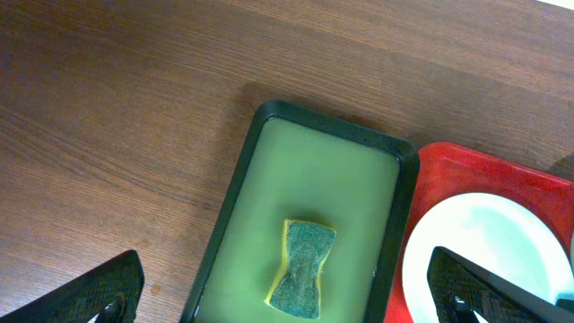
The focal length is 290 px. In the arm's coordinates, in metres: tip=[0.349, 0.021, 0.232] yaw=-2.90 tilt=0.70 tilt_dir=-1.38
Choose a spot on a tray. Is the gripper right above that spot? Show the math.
Tray: pixel (461, 170)
Where the gripper would land: (278, 243)
Offset right in the image ≈ 0.224 m
Offset up in the image ≈ 0.087 m
Image right, in the arm's axes = (cos(yaw), sin(yaw)) = (cos(-2.90), sin(-2.90)) = (-0.971, -0.239)
Image up, in the arm's axes = (-sin(yaw), cos(yaw)) = (0.239, -0.971)
Move = offset right × image right + offset up × image up = 0.224 × (-0.971, -0.239) + 0.087 × (0.239, -0.971) = (-0.197, -0.138) m
New position = tip + move = (0.349, 0.021) + (-0.197, -0.138) = (0.152, -0.117) m
Length of the move = √((-0.197)² + (-0.138)²) = 0.241 m
Lined up (within 0.02 m)? 0.241 ≥ 0.02, so no
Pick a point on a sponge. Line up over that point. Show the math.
Sponge: pixel (293, 296)
Where the gripper would land: (278, 243)
Offset right in the image ≈ 0.016 m
Offset up in the image ≈ -0.051 m
Image right, in the arm's axes = (cos(yaw), sin(yaw)) = (cos(-2.90), sin(-2.90)) = (-0.971, -0.239)
Image up, in the arm's axes = (-sin(yaw), cos(yaw)) = (0.239, -0.971)
Move = offset right × image right + offset up × image up = 0.016 × (-0.971, -0.239) + (-0.051) × (0.239, -0.971) = (-0.028, 0.046) m
New position = tip + move = (0.349, 0.021) + (-0.028, 0.046) = (0.321, 0.067) m
Length of the move = √((-0.028)² + 0.046²) = 0.054 m
Lined up before moving (within 0.02 m)? 0.054 ≥ 0.02, so no
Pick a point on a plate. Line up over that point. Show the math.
Plate: pixel (477, 223)
Where the gripper would land: (278, 243)
Offset right in the image ≈ 0.234 m
Offset up in the image ≈ 0.023 m
Image right, in the arm's axes = (cos(yaw), sin(yaw)) = (cos(-2.90), sin(-2.90)) = (-0.971, -0.239)
Image up, in the arm's axes = (-sin(yaw), cos(yaw)) = (0.239, -0.971)
Move = offset right × image right + offset up × image up = 0.234 × (-0.971, -0.239) + 0.023 × (0.239, -0.971) = (-0.222, -0.078) m
New position = tip + move = (0.349, 0.021) + (-0.222, -0.078) = (0.127, -0.057) m
Length of the move = √((-0.222)² + (-0.078)²) = 0.235 m
Lined up before moving (within 0.02 m)? 0.235 ≥ 0.02, so no
